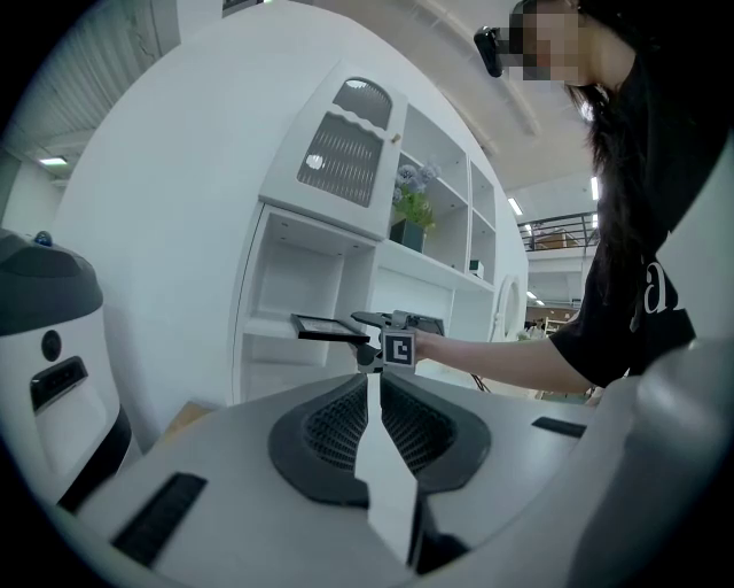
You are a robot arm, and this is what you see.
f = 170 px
Prompt: Camera distance of the spot at column 284, row 301?
Response: 0.552 m

Prompt: Camera distance of the spot at column 429, row 349?
Response: 0.281 m

Prompt: Camera distance of the spot at column 492, row 153?
Response: 3.437 m

